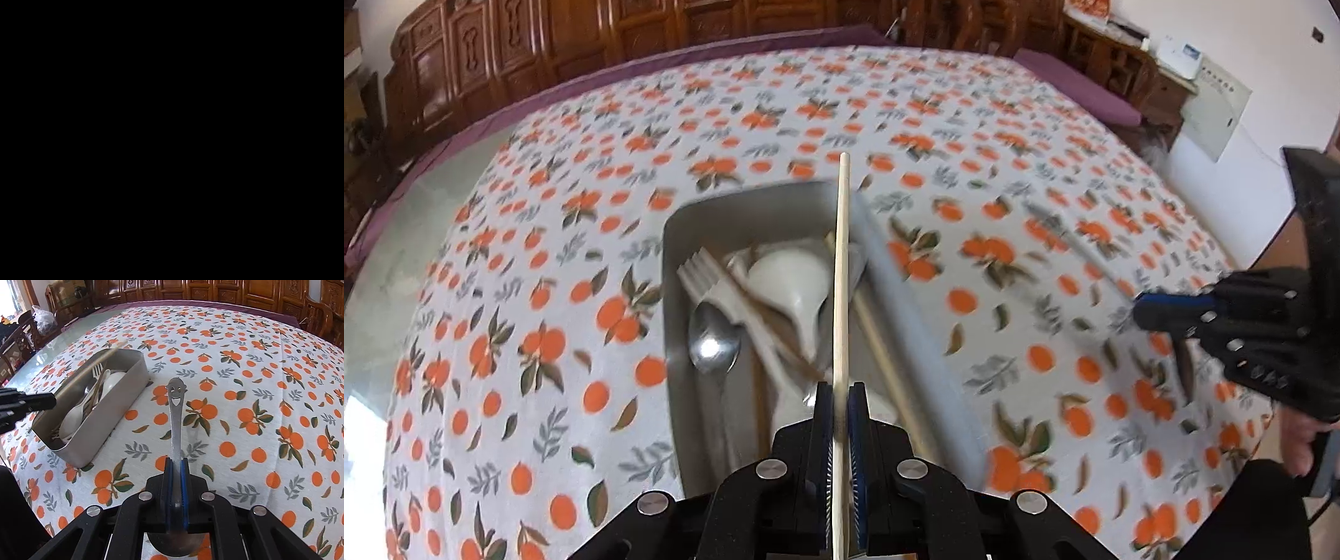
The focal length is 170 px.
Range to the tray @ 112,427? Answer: I'd say 0.234 meters.
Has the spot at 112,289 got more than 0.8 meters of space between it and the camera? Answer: yes
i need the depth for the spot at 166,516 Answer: Maybe 0.070 meters.
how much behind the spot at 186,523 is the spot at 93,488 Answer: Around 0.119 meters, I think.
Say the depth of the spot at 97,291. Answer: Approximately 1.384 meters.
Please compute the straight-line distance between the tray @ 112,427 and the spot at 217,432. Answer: Somewhere around 0.149 meters.
